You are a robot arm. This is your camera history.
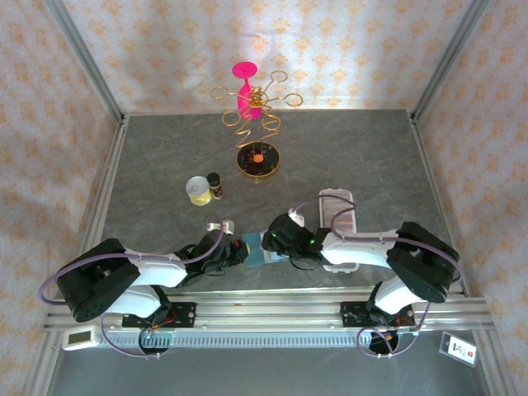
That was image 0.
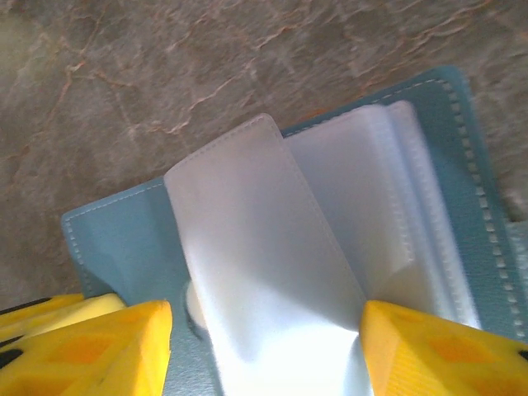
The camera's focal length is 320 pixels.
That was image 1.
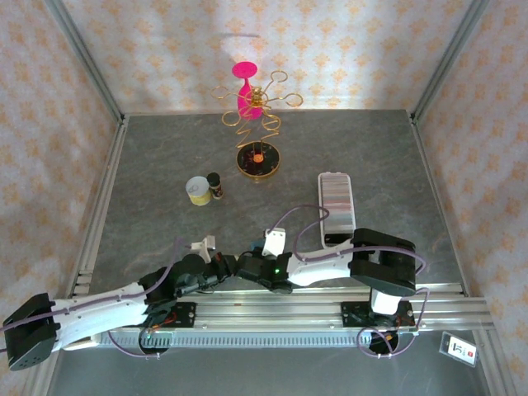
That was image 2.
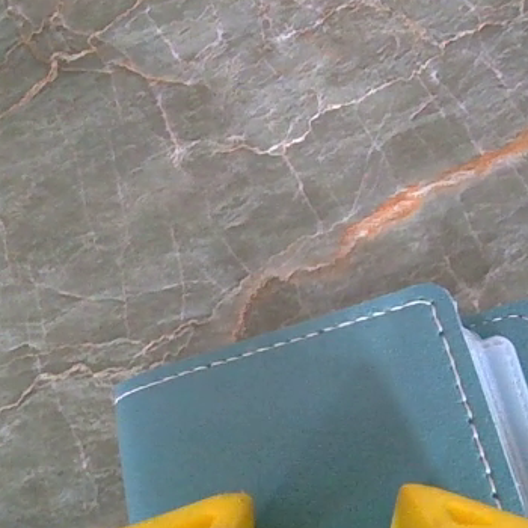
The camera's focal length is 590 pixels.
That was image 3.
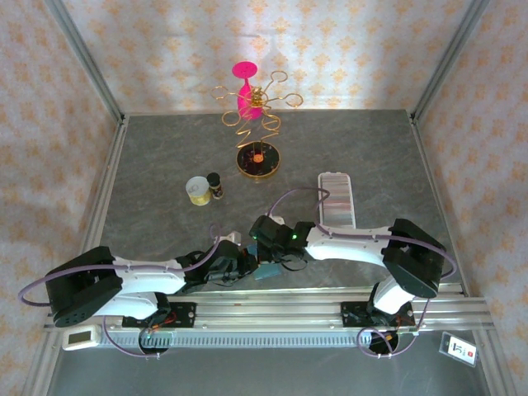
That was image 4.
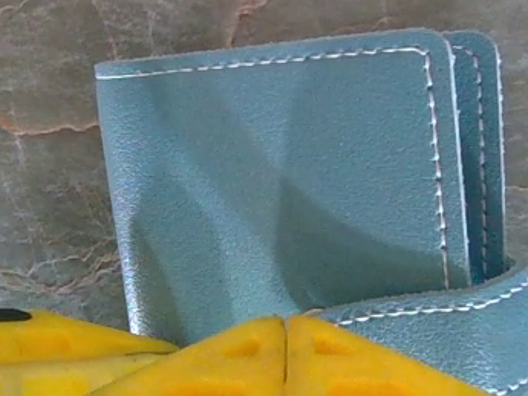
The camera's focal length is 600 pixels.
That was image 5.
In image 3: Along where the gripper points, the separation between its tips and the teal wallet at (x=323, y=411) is 1.0 centimetres.
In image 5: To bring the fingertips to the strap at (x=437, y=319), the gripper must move 2.4 centimetres to the right, 0.1 centimetres up and 0.5 centimetres forward.
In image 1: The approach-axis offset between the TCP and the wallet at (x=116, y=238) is 4.6 centimetres.
